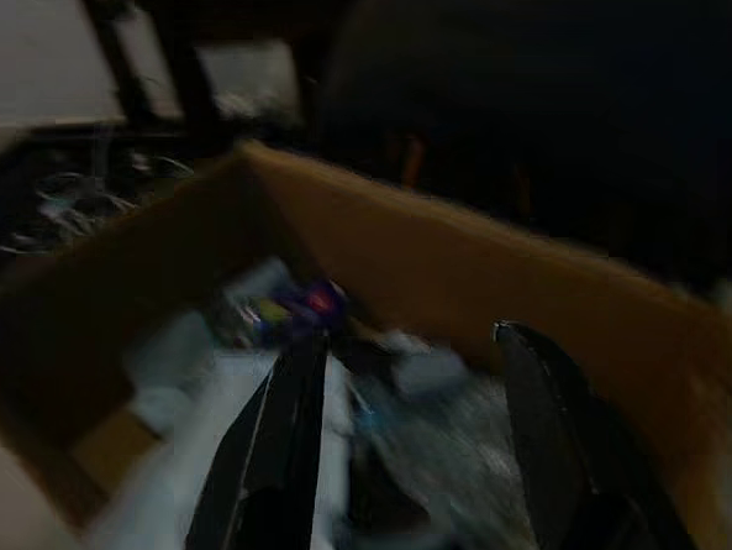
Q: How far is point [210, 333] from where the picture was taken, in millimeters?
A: 377 millimeters
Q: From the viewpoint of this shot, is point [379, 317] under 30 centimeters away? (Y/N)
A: N
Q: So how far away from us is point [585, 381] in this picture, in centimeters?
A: 8.3 centimeters
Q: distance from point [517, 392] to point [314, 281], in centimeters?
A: 32.5 centimeters
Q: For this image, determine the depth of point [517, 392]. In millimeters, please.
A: 94 millimeters
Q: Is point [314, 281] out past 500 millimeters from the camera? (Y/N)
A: N
